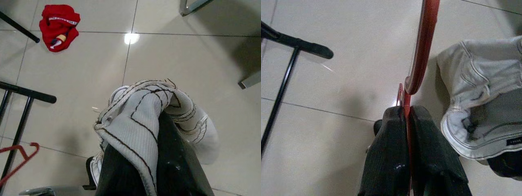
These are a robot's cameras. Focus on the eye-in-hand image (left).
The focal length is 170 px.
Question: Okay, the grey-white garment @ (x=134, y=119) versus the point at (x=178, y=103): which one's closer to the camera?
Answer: Between the grey-white garment @ (x=134, y=119) and the point at (x=178, y=103), the one closer to the camera is the grey-white garment @ (x=134, y=119).

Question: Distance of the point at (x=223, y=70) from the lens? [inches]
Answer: In camera coordinates, the point at (x=223, y=70) has a depth of 23.9 in.

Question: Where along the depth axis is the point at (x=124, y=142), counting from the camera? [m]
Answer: From the viewpoint of this photo, the point at (x=124, y=142) is 0.055 m away.

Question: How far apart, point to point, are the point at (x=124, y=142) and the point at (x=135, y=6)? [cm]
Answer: The 3D distance between the point at (x=124, y=142) and the point at (x=135, y=6) comes to 79.0 cm.

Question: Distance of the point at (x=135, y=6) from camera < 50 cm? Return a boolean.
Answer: False

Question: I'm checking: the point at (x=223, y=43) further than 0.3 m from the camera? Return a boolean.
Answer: True

